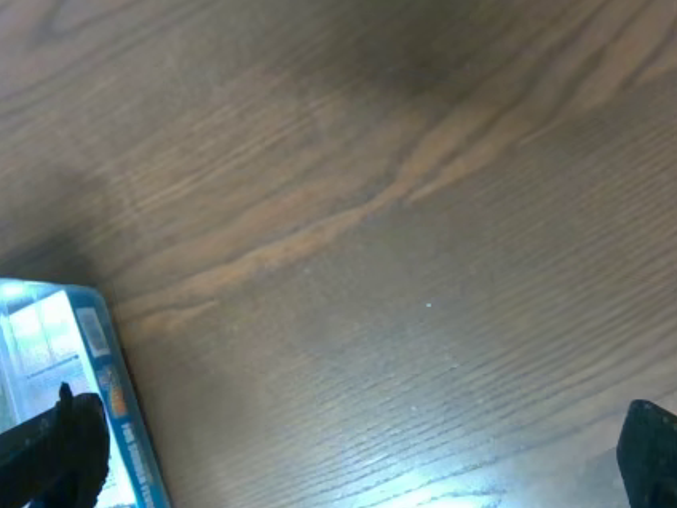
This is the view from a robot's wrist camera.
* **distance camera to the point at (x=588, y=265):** 294 mm.
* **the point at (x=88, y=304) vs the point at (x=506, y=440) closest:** The point at (x=506, y=440).
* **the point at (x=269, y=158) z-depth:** 345 mm.
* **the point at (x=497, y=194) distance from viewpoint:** 309 mm.
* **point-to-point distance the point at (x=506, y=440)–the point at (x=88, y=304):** 279 mm.
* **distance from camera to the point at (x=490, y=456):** 301 mm.
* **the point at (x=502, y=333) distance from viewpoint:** 304 mm.
